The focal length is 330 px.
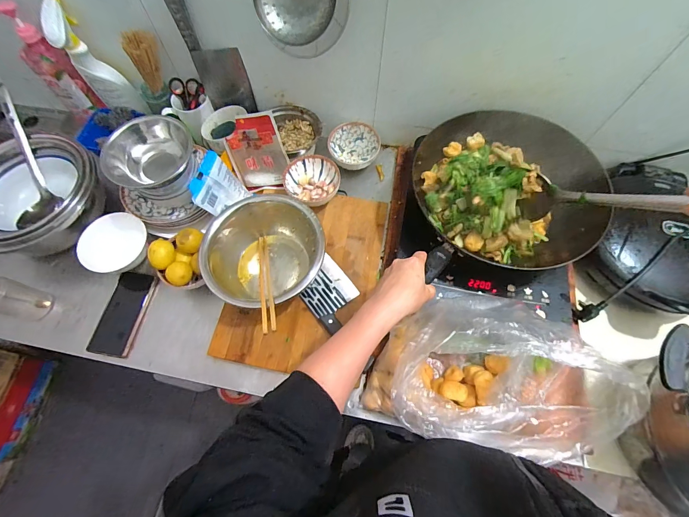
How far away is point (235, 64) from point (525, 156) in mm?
603

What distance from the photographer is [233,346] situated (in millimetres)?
587

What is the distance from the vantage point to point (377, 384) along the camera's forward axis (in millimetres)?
539

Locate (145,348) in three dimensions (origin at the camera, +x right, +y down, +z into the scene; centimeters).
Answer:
(-38.4, 17.3, 61.8)

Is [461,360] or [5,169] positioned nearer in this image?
[461,360]

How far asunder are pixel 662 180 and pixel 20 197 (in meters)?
1.304

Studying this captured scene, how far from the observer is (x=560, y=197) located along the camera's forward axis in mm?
466

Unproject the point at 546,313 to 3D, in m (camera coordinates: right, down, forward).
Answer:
(0.339, 0.092, 0.563)

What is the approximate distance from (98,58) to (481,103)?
30.72 inches

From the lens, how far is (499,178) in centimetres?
49.8

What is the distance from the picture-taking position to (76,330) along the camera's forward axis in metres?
0.617

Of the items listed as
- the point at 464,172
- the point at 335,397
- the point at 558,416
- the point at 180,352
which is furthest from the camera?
the point at 180,352

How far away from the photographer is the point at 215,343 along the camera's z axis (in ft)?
1.948

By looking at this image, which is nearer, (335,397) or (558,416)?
(335,397)

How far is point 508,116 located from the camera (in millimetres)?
593

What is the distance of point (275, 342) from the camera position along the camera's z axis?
582 mm

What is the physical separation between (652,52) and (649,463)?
635 mm

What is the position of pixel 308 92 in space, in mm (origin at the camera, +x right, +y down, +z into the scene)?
(-79, -368, 711)

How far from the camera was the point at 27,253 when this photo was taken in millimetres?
644

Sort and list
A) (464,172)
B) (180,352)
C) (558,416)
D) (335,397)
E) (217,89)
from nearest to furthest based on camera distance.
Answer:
(335,397), (558,416), (464,172), (180,352), (217,89)

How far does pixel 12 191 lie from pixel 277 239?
21.60 inches

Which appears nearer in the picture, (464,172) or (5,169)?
(464,172)

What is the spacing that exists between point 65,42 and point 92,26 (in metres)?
0.069
